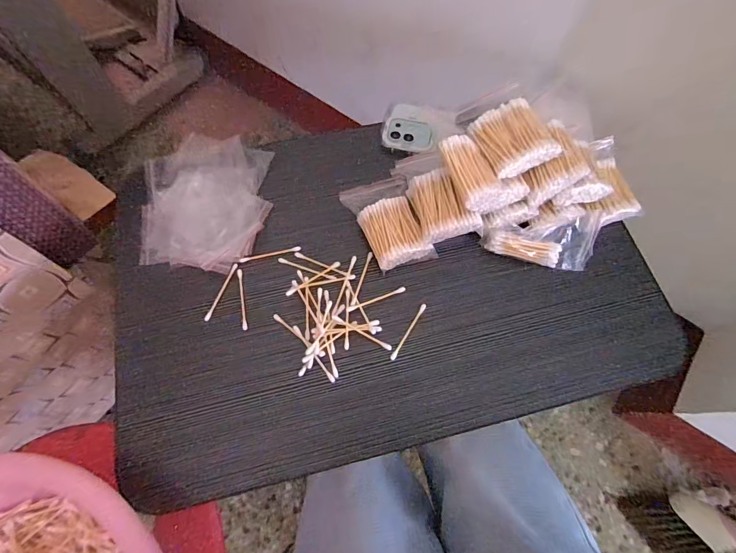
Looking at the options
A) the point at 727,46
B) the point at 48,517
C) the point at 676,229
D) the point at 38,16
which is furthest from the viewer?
the point at 38,16

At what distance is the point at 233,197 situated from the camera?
450mm

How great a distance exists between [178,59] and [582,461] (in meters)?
1.51

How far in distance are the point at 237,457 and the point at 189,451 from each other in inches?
1.93

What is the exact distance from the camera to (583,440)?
814mm

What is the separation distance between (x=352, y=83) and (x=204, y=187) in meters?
0.59

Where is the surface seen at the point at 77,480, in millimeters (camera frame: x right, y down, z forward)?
(-245, 172, 313)

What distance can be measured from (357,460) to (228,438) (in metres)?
0.14

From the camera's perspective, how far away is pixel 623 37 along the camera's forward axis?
1.621ft

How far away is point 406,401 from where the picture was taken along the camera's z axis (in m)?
0.46

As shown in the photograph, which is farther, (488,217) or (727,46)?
(727,46)

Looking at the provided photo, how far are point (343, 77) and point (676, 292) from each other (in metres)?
0.87

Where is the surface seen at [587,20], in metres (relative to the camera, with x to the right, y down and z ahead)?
(0.289, -0.336, 0.489)

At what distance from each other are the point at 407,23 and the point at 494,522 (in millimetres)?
825

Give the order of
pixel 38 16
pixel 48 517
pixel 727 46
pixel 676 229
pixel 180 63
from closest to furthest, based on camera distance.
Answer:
1. pixel 48 517
2. pixel 727 46
3. pixel 676 229
4. pixel 38 16
5. pixel 180 63

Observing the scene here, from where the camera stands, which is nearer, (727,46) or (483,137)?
(483,137)

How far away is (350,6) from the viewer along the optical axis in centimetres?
78.4

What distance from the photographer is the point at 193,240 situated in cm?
42.4

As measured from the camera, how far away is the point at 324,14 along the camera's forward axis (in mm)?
825

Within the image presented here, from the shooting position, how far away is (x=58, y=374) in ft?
2.04

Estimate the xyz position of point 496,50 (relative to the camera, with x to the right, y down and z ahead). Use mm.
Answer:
(212, -373, 615)

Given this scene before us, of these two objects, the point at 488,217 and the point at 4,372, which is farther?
the point at 4,372

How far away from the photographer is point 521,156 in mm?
366
